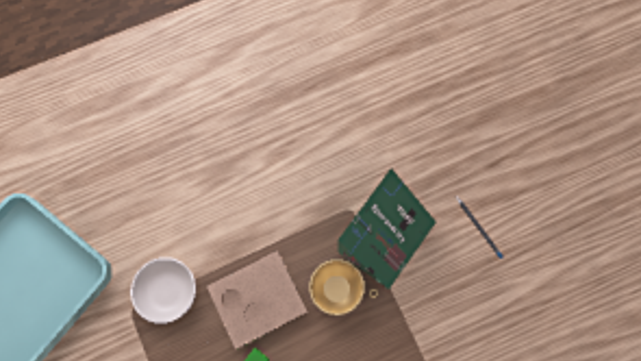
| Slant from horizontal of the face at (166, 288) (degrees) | 1 |
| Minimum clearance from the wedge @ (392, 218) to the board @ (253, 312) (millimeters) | 86 |
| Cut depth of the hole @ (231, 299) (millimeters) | 9 |
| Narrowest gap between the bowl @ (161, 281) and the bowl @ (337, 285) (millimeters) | 180 |
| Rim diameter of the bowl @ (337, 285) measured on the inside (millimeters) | 80 |
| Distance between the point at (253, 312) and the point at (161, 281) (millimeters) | 157 |
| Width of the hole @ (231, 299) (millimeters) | 33 |
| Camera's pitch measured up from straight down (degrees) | 14 |
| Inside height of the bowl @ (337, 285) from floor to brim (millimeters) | 33 |
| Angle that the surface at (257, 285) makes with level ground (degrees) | 0 |
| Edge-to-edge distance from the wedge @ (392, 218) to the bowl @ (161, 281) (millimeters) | 231 |
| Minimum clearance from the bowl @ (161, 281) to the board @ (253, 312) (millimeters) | 19 |
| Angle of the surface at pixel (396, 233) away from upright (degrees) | 40 |
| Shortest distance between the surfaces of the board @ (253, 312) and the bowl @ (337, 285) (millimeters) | 19 |
